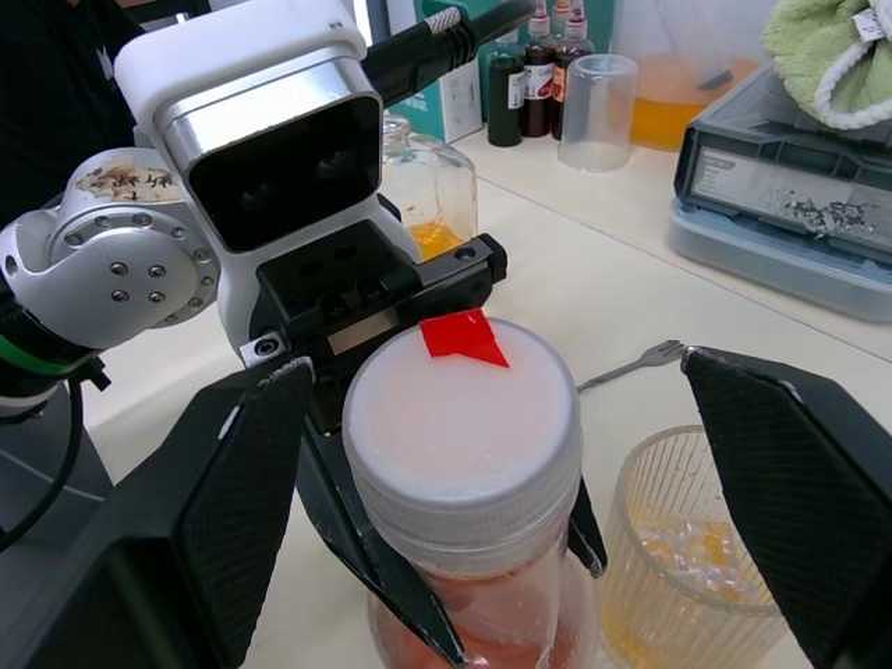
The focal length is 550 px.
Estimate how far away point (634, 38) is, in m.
0.525
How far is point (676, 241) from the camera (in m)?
0.429
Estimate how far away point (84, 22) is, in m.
0.894
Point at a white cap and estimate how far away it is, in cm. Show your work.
Location: (463, 446)
Edge pixels: (351, 460), (581, 439)
Span in pixels = sqrt((581 - 351)^2 + (460 - 439)^2) = 231 px
Actual span ≈ 3.7 cm
Depth = focal length * actual span / span in pixels = 550 * 3.7 / 231 = 8.8 cm
